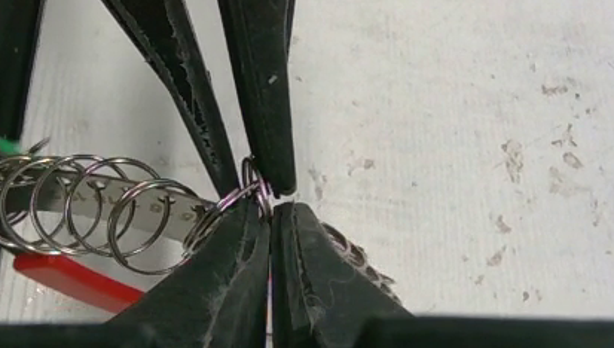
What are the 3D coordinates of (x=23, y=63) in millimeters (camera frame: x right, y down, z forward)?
(-124, -48, 275)

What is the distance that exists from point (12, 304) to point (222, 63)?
0.14 metres

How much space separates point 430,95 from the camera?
0.32m

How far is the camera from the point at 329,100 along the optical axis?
0.30 meters

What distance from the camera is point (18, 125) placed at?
0.27 meters

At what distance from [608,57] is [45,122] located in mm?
292

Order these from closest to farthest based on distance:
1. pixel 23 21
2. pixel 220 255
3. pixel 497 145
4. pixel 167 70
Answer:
pixel 220 255 → pixel 167 70 → pixel 23 21 → pixel 497 145

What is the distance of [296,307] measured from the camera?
0.09 metres

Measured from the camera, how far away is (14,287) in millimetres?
246

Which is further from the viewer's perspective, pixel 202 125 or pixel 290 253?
pixel 202 125

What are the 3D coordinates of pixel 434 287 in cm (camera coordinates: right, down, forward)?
(5.5, 4.9, 28.6)

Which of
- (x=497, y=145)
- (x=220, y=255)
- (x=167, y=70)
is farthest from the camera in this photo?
(x=497, y=145)

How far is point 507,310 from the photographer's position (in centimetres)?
29.1

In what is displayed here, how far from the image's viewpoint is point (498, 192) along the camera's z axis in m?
0.31

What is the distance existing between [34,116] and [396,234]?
16.5 centimetres

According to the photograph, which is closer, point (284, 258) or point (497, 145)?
point (284, 258)

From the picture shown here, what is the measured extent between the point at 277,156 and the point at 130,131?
0.15 m

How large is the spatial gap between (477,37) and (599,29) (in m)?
0.08

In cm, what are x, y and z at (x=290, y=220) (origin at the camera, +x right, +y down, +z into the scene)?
(-0.3, 0.9, 12.9)

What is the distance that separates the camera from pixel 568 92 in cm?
34.0

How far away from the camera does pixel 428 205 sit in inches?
11.74

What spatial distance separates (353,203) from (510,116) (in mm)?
98

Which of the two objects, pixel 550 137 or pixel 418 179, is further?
pixel 550 137
